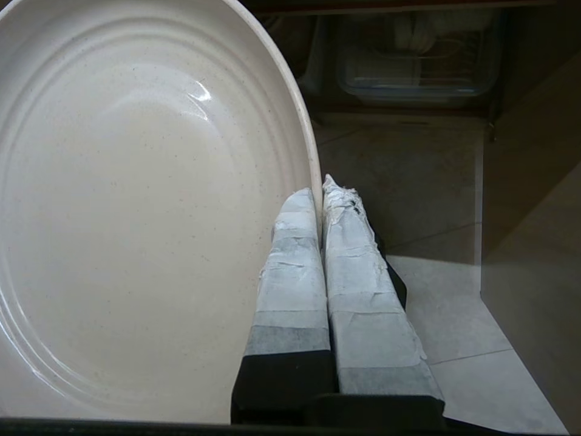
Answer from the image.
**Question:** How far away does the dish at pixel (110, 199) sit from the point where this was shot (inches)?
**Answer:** Its depth is about 7.2 in.

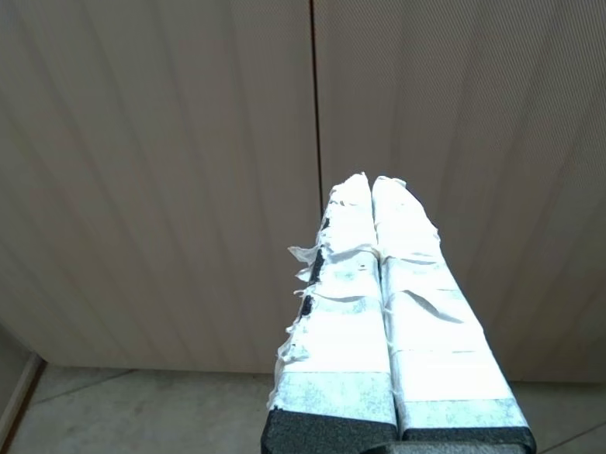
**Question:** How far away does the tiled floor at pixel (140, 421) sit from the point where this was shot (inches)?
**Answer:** Its depth is about 29.9 in.

